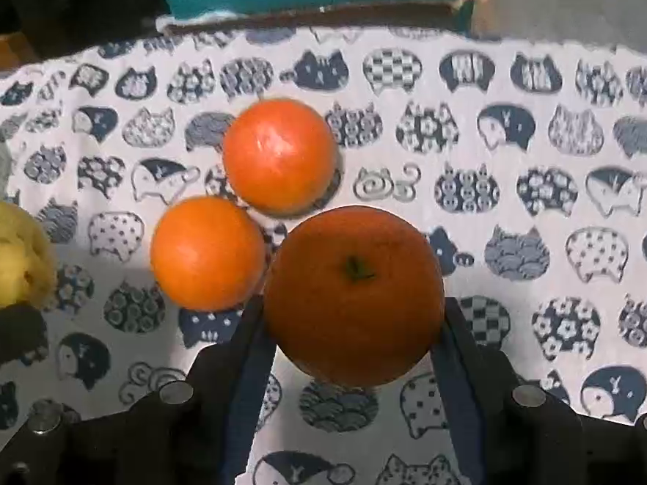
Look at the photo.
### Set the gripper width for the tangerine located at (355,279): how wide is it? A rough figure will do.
Roughly 4 cm.

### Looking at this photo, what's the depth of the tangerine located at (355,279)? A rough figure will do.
Roughly 9 cm.

